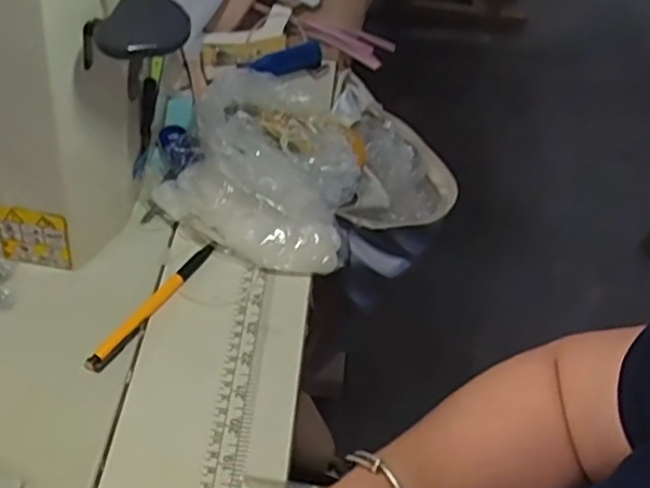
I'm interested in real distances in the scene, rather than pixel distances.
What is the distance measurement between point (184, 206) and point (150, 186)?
3.9 centimetres

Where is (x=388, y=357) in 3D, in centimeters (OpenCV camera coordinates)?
(14.6, 26.4, 158.3)

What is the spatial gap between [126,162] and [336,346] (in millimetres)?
1090

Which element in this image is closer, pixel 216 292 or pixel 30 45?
pixel 30 45

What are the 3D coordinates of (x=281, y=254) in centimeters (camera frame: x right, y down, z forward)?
(-3.3, 0.8, 51.8)

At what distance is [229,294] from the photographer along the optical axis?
20.09 inches

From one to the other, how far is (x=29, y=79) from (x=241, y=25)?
41.0 centimetres

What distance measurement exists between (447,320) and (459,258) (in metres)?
0.150

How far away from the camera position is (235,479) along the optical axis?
0.419 metres

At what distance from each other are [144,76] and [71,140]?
0.315 feet

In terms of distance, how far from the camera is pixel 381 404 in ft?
5.333

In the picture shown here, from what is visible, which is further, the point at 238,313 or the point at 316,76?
the point at 316,76

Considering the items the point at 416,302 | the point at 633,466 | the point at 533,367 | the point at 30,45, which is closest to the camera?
the point at 633,466

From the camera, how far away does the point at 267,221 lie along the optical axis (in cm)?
51.9

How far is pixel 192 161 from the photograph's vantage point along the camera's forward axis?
22.02 inches

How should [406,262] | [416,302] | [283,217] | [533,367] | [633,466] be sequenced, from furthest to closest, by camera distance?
[416,302], [406,262], [283,217], [533,367], [633,466]

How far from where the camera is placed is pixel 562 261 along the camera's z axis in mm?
1642

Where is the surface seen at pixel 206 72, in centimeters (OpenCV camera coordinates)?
(-12.0, -17.4, 69.4)

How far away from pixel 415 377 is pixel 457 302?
0.210 meters

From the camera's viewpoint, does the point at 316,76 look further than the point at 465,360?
No

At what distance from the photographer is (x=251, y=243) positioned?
523mm

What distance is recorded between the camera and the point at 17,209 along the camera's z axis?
1.513 feet

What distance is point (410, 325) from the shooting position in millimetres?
1554
